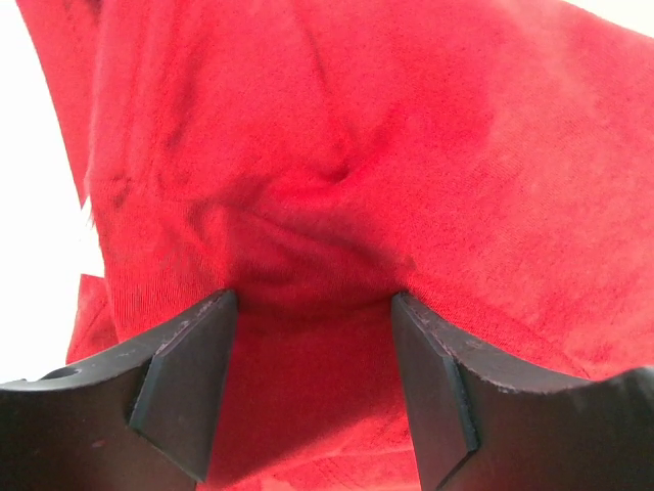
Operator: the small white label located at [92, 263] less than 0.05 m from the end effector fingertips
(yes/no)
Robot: no
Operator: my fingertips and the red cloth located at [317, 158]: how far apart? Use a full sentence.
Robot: Measured from the fingertips, the red cloth located at [317, 158] is 5.0 cm away.
